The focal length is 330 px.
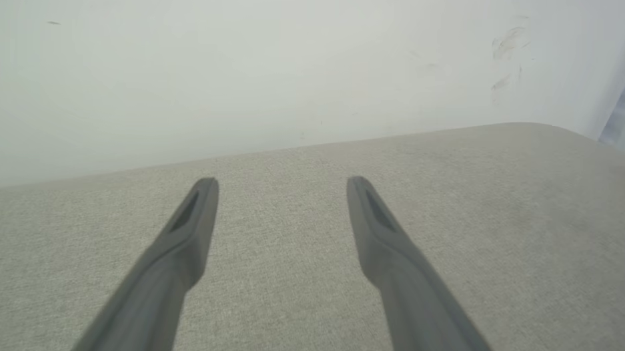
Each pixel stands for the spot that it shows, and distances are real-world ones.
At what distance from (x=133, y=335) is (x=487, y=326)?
9.59 inches

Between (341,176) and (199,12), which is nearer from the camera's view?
(341,176)

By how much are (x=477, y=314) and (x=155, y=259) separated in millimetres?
240

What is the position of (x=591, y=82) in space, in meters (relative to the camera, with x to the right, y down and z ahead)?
(0.748, -0.251, 0.884)

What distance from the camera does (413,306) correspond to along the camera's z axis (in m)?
0.07

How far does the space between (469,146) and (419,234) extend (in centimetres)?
24.1

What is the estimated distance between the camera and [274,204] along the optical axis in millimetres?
334

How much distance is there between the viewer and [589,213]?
0.35 metres

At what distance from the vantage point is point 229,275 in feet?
0.83

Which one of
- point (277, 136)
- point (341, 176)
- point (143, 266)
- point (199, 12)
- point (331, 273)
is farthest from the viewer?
point (277, 136)

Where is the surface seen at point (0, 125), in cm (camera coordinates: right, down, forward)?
(-47.5, -7.5, 45.5)

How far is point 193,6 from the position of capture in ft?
1.55

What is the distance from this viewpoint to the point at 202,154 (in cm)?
59.2

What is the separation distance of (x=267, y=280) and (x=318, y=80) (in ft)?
1.44

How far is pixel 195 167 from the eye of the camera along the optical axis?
1.359 ft

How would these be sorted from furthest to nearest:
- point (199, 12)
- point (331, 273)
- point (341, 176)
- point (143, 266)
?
point (199, 12)
point (341, 176)
point (331, 273)
point (143, 266)

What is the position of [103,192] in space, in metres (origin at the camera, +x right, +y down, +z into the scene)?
(-0.234, 0.019, 0.352)

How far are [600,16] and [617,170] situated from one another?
0.57 meters

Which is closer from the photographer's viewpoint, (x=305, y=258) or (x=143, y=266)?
(x=143, y=266)

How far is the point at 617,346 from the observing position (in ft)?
0.75

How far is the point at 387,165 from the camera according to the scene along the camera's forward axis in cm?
41.7

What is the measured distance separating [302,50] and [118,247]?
17.02 inches

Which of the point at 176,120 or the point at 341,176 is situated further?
the point at 176,120
